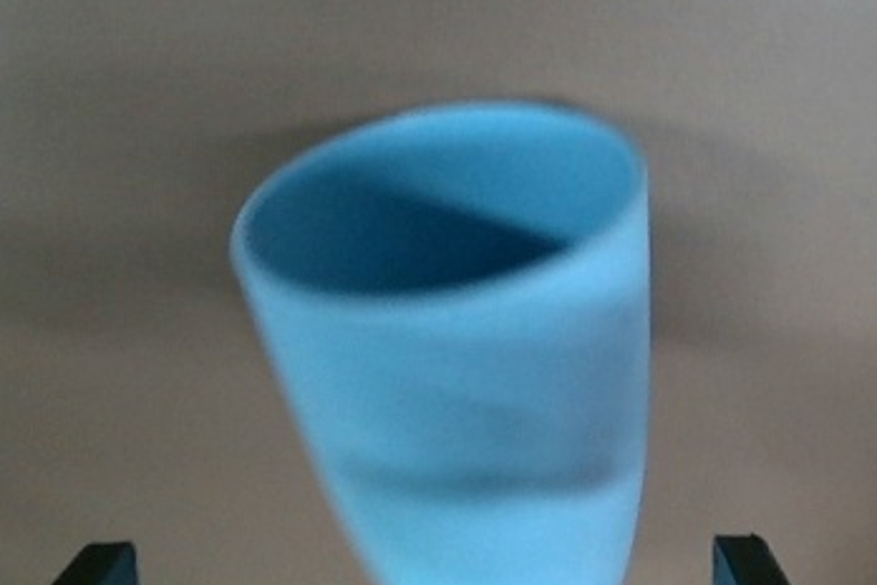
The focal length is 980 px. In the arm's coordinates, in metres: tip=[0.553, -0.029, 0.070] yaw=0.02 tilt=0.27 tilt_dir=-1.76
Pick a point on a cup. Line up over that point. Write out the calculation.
Cup: pixel (444, 266)
Spot straight below the gripper: (440, 478)
Error right in the image ≈ -0.002 m
Error up in the image ≈ 0.025 m
Image right, in the arm's axes = (cos(yaw), sin(yaw)) = (cos(0.02), sin(0.02)) = (1.000, 0.020)
Image up, in the arm's axes = (-sin(yaw), cos(yaw)) = (-0.020, 1.000)
Move = error right × image right + error up × image up = -0.002 × (1.000, 0.020) + 0.025 × (-0.020, 1.000) = (-0.003, 0.025) m
Target = tip + move = (0.553, -0.029) + (-0.003, 0.025) = (0.550, -0.004) m
Length of the move = √((-0.003)² + 0.025²) = 0.025 m
Lined up before the move (within 0.02 m)? 0.025 ≥ 0.02, so no
